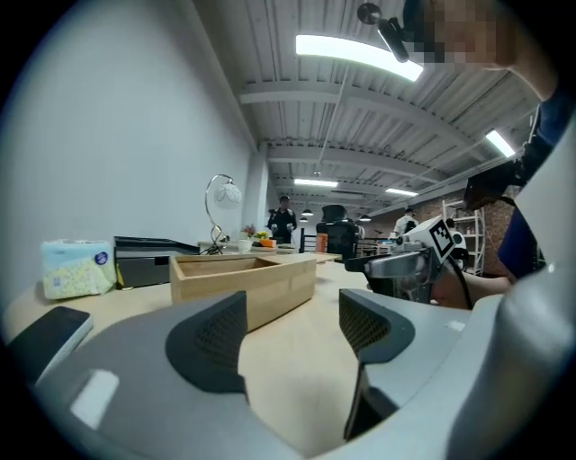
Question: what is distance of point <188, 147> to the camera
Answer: 0.98 meters

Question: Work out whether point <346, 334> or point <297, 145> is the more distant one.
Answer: Point <297, 145>

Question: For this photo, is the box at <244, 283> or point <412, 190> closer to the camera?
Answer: The box at <244, 283>

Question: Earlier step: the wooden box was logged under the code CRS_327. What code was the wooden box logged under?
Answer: The wooden box was logged under the code CRS_327.

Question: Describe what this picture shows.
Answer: A gripper's two dark ridged fingers reach over a pale table holding an open wooden box, a pack of tissues, a dark box and a lamp, with people and shelves in a large room behind.

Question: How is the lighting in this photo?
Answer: Bright, from white ceiling lights.

